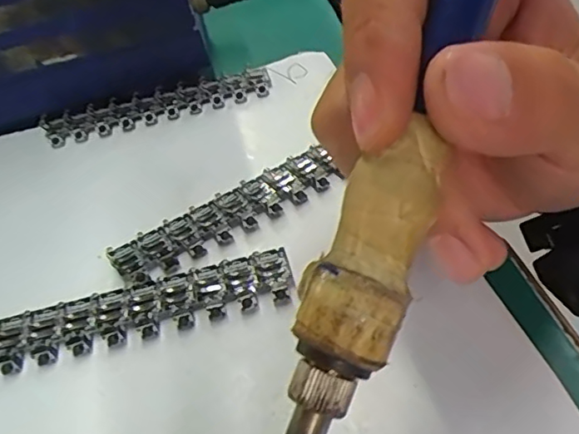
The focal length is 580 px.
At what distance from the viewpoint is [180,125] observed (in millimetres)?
274

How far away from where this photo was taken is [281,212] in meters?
0.222

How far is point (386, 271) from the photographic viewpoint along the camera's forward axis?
11.6 cm

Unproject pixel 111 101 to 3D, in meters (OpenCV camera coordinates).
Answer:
(-0.085, -0.056, 0.280)

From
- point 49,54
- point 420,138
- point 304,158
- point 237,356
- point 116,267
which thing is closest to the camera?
point 420,138

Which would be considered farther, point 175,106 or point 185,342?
point 175,106

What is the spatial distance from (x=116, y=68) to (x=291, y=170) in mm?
107

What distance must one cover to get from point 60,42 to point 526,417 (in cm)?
23.7

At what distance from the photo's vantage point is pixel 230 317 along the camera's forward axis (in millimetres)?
191

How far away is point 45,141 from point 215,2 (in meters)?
0.105

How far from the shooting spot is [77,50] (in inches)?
10.44

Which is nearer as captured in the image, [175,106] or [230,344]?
[230,344]

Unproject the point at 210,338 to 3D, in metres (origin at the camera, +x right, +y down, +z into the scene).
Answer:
(-0.025, 0.039, 0.187)

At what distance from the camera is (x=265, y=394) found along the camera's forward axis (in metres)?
0.170

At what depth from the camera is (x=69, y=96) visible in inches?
10.95

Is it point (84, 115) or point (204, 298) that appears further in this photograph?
point (84, 115)

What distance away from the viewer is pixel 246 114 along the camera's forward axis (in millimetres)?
276

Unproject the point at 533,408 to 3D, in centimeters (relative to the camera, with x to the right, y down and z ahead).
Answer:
(6.5, 5.1, 15.1)

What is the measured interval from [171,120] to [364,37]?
173 millimetres

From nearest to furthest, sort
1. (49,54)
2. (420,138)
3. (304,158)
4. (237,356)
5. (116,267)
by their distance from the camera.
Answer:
1. (420,138)
2. (237,356)
3. (116,267)
4. (304,158)
5. (49,54)

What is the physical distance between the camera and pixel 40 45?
0.259m

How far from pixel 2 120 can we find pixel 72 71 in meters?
0.042

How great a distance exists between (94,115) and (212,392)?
162 millimetres
